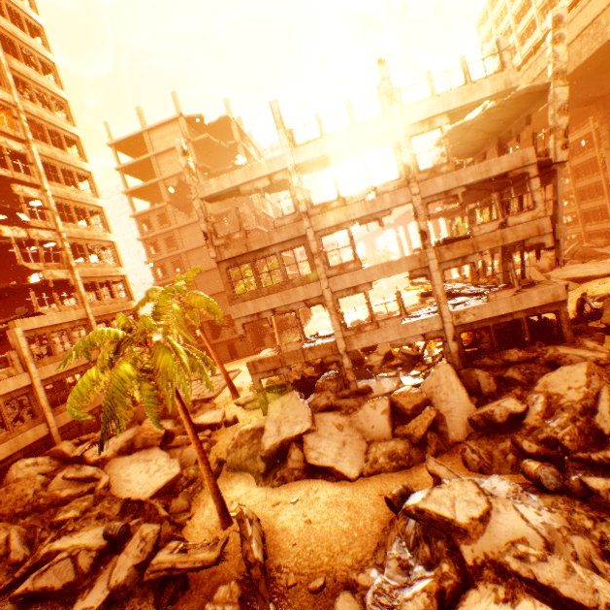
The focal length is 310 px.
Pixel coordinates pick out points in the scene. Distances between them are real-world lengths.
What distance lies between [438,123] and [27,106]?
27.4 m

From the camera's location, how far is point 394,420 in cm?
1287

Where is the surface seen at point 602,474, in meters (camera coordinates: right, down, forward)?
(7.25, 4.13, 7.64)

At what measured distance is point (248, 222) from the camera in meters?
38.3

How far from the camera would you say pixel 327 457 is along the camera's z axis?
469 inches

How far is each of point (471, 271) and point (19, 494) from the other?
29.3 m

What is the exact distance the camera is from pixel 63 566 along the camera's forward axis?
963 centimetres

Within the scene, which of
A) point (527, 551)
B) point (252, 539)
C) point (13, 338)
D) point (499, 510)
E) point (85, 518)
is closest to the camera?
point (527, 551)

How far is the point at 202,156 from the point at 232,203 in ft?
23.1

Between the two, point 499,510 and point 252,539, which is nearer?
point 499,510

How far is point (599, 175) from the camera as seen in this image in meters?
38.2

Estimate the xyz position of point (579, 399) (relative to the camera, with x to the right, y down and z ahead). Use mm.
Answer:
(8577, 2931, 9773)

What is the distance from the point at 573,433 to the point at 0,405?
24.0 meters

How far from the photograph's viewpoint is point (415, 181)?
13829mm

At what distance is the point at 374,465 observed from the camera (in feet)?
37.2

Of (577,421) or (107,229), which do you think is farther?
(107,229)

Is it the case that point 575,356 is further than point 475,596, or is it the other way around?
point 575,356

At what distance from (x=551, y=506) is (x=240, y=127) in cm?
4946

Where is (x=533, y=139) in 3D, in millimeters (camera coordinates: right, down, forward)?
(10987, -7981, 14892)

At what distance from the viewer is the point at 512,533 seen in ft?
21.9

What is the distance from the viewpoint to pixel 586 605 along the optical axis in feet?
15.5

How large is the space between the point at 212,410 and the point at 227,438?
3.20 metres

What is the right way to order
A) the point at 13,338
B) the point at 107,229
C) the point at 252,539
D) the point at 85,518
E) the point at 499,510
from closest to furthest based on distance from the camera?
the point at 499,510 → the point at 252,539 → the point at 85,518 → the point at 13,338 → the point at 107,229
